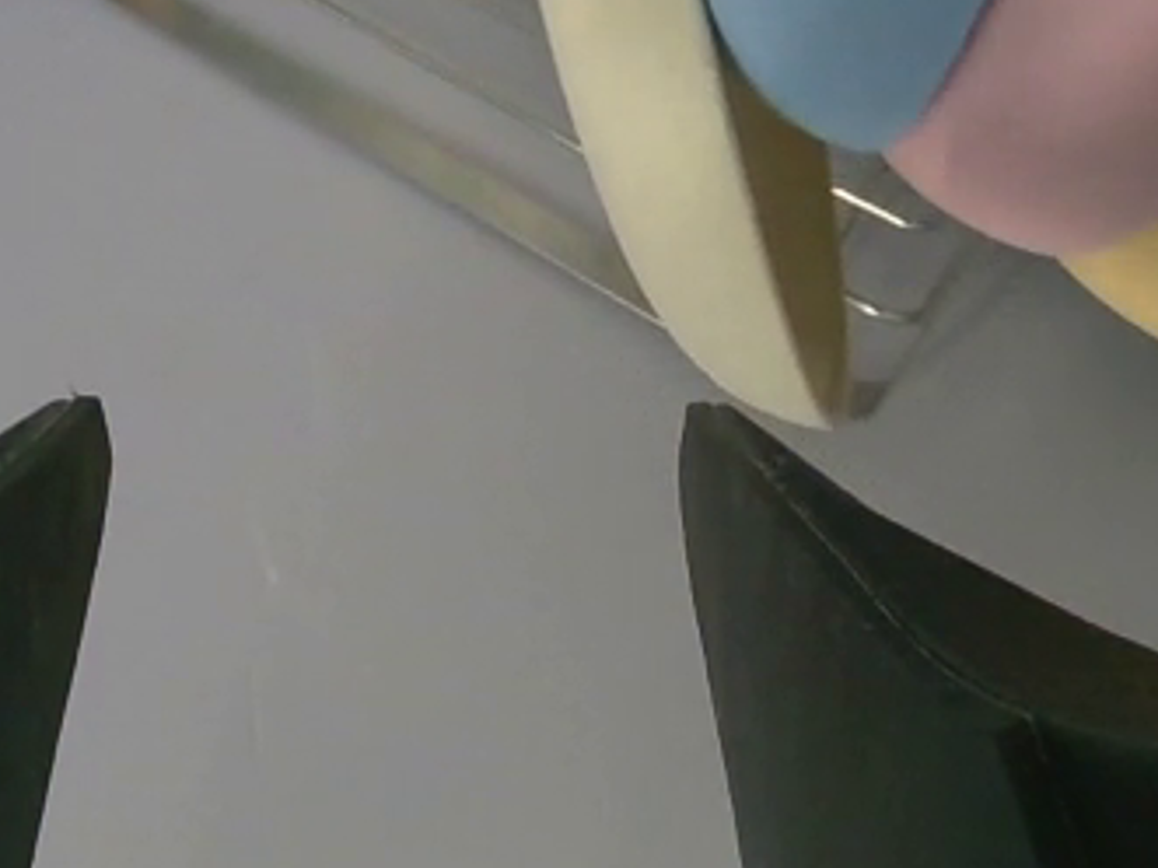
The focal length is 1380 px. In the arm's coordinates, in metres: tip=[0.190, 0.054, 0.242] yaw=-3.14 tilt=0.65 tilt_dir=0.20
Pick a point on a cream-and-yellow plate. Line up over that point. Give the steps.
Cream-and-yellow plate: pixel (715, 194)
Spot straight below the gripper: (716, 34)
Offset right in the picture ≈ 0.007 m
Offset up in the picture ≈ -0.025 m
Picture right, in the arm's axes = (cos(yaw), sin(yaw)) = (cos(-3.14), sin(-3.14)) = (-1.000, -0.002)
Picture up, in the arm's axes = (-sin(yaw), cos(yaw)) = (0.002, -1.000)
Move = offset right * picture right + offset up * picture up = 0.007 * (-1.000, -0.002) + (-0.025) * (0.002, -1.000) = (-0.007, 0.025) m
Goal = tip + move = (0.190, 0.054) + (-0.007, 0.025) = (0.183, 0.079) m
Distance to move = sqrt((-0.007)^2 + 0.025^2) = 0.026 m
Lined up before moving (within 0.02 m)? 0.026 >= 0.02, so no
